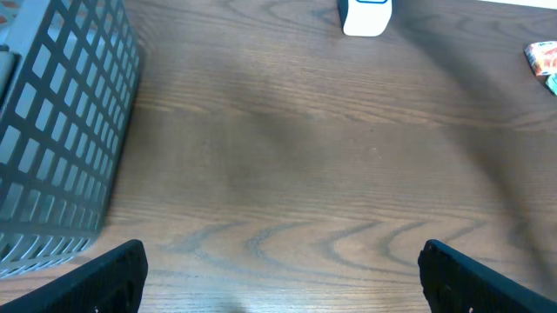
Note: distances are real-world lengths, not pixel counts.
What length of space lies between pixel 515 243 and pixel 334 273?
1.073 feet

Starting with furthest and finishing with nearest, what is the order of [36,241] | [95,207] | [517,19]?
[517,19], [95,207], [36,241]

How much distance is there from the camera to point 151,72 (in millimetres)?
497

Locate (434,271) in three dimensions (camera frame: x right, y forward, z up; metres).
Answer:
(0.047, 0.086, -0.036)

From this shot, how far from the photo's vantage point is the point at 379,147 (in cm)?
50.7

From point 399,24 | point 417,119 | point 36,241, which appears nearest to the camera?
point 36,241

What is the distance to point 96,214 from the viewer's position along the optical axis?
1.182 ft

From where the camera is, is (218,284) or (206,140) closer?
(218,284)

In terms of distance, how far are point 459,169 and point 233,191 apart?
409 mm

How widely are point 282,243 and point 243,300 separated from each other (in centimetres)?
9.5

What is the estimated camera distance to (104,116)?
34.4 centimetres

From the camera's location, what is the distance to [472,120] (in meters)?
0.56

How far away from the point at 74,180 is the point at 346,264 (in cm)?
37.4

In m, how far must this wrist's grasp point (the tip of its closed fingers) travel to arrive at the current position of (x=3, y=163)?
0.22

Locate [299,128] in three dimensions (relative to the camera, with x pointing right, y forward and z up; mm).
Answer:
(34, 498, 50)

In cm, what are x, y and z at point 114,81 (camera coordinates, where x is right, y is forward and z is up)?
(-21.4, 36.1, 9.7)

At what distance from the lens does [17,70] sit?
20.0 centimetres

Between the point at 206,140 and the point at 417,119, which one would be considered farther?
the point at 417,119

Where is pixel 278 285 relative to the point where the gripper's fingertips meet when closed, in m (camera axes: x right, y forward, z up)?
(-0.002, 0.314, -0.154)

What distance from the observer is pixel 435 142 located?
52.7cm

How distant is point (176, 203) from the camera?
1.407 ft

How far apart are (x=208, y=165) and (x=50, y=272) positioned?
25.3cm

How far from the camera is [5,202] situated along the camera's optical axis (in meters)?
0.21

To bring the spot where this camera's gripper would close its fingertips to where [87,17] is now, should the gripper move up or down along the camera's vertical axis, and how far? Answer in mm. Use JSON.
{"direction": "up", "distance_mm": 173}

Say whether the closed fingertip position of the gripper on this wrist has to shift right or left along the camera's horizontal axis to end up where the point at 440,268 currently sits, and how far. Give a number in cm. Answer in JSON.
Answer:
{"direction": "right", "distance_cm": 4.9}

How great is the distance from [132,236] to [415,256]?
17.06 inches

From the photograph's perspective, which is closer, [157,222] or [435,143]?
[157,222]
